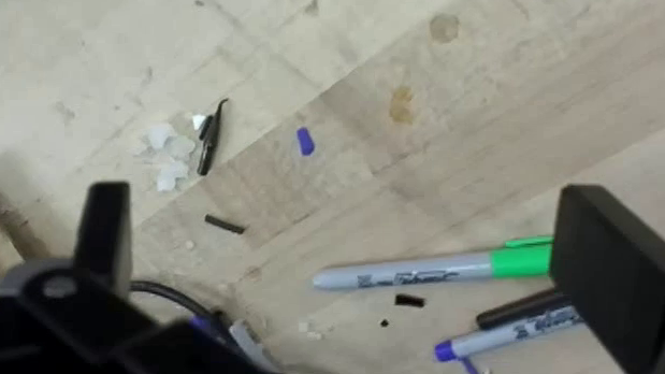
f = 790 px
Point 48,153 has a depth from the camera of 0.401 metres.
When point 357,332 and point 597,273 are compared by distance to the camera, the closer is point 597,273.
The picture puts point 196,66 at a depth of 0.361 metres.
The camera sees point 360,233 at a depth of 0.391 metres.
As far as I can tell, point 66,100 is 0.382 metres from the camera.
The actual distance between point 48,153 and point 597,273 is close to 0.317 metres.
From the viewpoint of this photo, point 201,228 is 0.408 metres away.
